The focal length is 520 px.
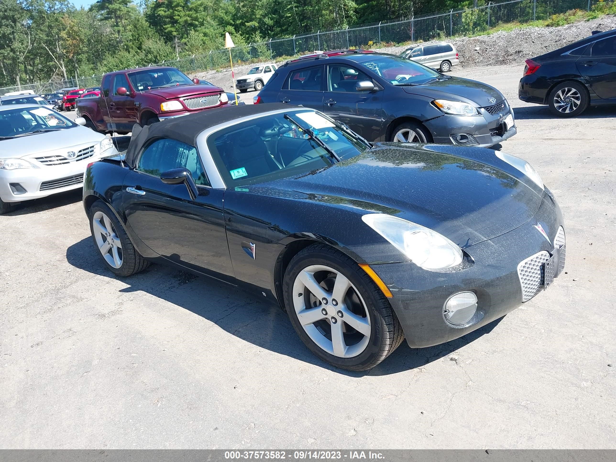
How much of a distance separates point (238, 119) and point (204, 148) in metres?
0.46

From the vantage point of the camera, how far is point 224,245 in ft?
12.1

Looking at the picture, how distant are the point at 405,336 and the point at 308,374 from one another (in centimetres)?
69

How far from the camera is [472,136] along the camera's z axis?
277 inches

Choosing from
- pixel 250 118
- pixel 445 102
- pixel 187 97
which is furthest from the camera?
pixel 187 97

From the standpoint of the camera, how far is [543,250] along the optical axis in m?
3.05

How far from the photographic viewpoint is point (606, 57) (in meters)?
9.08

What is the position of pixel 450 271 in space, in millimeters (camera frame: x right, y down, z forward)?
(754, 212, 2770)

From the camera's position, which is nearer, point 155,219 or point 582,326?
point 582,326

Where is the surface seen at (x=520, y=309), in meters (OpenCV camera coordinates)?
(1.45, 0.54, 3.59)

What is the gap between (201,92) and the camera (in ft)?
38.3

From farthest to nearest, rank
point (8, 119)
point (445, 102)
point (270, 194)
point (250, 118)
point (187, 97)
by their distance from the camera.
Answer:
point (187, 97)
point (8, 119)
point (445, 102)
point (250, 118)
point (270, 194)

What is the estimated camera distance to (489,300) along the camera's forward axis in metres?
2.85

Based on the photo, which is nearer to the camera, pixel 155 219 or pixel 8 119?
pixel 155 219

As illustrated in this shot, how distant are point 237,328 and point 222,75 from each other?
44035mm

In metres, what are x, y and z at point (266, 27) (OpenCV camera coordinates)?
(-4.79, -23.45, 60.53)

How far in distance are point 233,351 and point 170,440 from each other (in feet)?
2.85

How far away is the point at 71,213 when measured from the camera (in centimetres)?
784

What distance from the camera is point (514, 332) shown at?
131 inches

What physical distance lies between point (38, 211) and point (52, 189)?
0.54m

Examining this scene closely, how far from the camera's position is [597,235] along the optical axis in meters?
4.64

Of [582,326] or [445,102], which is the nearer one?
[582,326]

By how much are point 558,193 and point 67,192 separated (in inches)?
314
